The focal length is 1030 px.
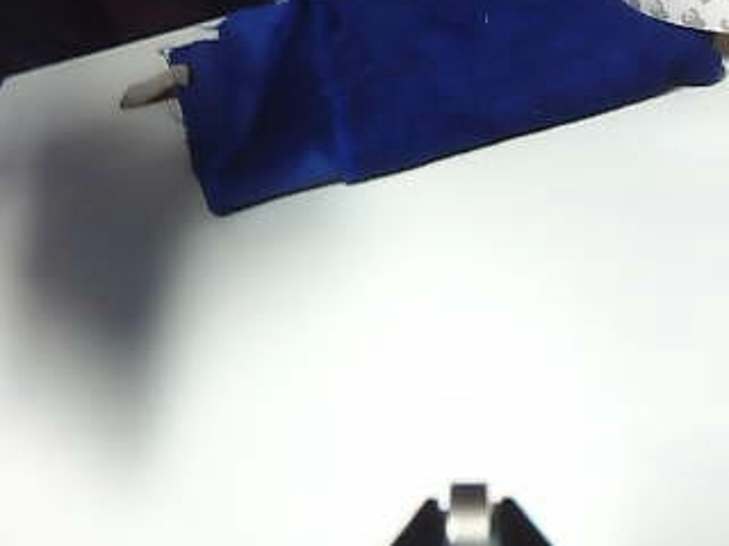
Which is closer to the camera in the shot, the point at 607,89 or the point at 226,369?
the point at 226,369

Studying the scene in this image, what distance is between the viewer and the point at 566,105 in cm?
38.5

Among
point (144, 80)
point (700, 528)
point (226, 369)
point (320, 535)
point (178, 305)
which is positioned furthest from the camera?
point (144, 80)

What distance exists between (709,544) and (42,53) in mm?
962

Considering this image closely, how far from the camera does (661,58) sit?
37.9 centimetres

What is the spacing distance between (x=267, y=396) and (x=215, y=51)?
0.915 feet

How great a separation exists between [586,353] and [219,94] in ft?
0.871

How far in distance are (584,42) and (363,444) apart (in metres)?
0.197

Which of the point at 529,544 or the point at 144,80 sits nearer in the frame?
the point at 529,544

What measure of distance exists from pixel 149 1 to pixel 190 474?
110.47 inches

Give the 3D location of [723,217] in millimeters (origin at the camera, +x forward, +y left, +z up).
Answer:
(316, -112, 17)

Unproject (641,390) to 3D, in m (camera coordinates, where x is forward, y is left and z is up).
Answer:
(0.266, -0.072, -0.031)

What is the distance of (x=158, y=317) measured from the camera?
1.186 feet

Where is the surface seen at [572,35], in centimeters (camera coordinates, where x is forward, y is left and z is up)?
(40.0, -8.2, 9.4)

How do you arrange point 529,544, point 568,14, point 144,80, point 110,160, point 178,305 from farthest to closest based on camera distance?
point 144,80 > point 110,160 > point 568,14 > point 178,305 > point 529,544

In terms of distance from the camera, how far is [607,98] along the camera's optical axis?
38.4 cm

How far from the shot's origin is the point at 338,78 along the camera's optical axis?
0.432 metres

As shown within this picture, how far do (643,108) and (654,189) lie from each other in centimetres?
5.7

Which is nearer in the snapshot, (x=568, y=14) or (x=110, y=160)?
(x=568, y=14)

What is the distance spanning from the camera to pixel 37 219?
0.451 meters

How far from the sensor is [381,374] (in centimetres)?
30.1

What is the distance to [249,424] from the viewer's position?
0.986ft

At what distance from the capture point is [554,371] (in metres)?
0.281
